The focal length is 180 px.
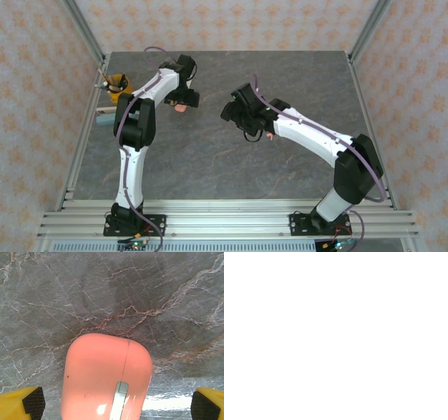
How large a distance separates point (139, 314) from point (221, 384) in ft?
0.207

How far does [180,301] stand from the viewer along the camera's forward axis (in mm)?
93

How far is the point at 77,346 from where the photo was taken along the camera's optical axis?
0.089m

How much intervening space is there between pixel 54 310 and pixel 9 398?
4.9cm

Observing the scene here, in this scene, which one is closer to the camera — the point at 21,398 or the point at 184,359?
the point at 21,398

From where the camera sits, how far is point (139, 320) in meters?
0.098

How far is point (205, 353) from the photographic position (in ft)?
0.326

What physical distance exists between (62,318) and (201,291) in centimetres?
7.6

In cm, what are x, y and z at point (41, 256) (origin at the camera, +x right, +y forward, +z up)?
(-3.7, 9.4, 4.2)

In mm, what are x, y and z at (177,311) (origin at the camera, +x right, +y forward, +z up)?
(35, 94, 13)

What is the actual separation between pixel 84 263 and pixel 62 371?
0.065 m

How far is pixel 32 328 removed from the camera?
107mm

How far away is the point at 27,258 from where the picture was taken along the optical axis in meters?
0.095

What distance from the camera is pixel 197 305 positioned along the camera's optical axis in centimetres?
9.2

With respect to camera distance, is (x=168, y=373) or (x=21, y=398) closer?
(x=21, y=398)

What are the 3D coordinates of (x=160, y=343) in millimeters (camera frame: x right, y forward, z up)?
(27, 101, -4)

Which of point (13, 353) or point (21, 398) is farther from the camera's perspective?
point (13, 353)

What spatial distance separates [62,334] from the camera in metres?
0.106

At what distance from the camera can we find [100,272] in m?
0.093

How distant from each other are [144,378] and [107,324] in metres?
0.035
